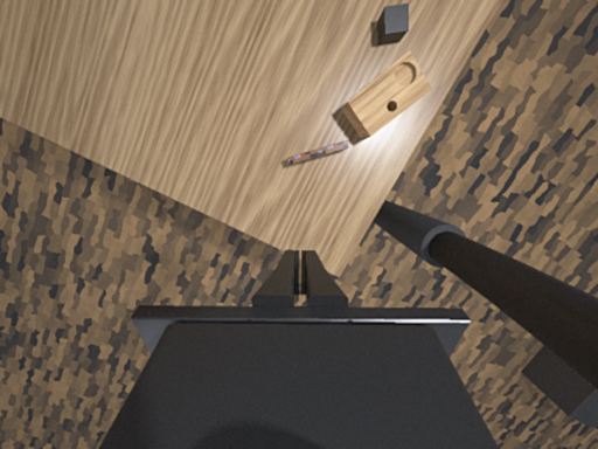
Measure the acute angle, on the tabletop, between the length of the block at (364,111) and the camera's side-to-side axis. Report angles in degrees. 38 deg
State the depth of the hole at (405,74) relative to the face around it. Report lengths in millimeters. 9mm
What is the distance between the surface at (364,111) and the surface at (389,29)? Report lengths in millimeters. 126mm
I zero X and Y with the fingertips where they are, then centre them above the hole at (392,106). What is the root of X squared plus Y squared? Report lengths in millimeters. 202mm
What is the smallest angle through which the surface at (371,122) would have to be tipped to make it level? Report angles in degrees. 0 deg
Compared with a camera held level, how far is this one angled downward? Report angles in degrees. 76 deg
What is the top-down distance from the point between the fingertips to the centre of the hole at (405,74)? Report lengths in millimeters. 246mm
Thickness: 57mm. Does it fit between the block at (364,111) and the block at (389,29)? No
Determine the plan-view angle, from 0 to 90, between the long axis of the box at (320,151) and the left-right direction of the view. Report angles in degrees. 15 deg
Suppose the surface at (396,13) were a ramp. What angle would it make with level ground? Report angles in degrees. 0 deg
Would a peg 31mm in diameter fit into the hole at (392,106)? No
